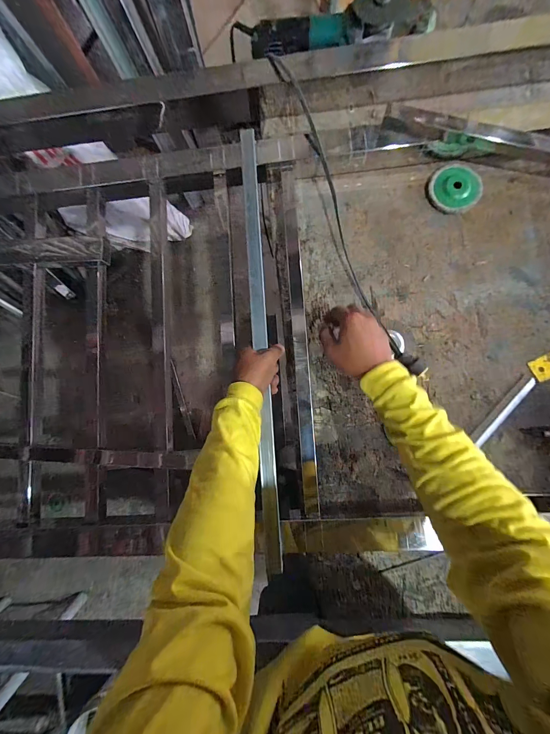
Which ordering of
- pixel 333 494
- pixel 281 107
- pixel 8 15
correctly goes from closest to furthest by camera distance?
1. pixel 333 494
2. pixel 281 107
3. pixel 8 15

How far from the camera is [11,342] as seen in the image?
68.7 cm

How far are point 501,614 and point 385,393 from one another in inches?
8.93

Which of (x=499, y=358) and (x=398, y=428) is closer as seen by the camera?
(x=398, y=428)

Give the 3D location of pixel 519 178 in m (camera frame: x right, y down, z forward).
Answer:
(0.458, -0.353, 0.550)

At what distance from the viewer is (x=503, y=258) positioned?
0.549 meters

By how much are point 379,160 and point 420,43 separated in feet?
0.777

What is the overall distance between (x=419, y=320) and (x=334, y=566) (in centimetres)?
46.8

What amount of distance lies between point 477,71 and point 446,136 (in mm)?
170

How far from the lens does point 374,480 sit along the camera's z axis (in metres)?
0.519

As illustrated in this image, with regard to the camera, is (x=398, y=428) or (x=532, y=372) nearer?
(x=398, y=428)

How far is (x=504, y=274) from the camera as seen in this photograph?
0.549 meters

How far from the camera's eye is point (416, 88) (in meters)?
0.588

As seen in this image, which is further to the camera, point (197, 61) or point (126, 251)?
point (126, 251)

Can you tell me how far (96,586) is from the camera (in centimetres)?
140.7

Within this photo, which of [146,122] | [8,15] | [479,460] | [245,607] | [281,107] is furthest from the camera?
[146,122]

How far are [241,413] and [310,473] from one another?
7.42 inches

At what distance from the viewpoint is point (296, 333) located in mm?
522

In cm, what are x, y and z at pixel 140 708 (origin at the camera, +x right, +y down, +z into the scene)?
(-9.0, 22.7, 19.5)

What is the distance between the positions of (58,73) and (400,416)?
71.04 inches

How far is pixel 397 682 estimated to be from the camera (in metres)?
0.229

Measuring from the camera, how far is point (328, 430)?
21.20 inches

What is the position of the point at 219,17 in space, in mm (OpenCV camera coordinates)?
(-216, -1366, 1147)
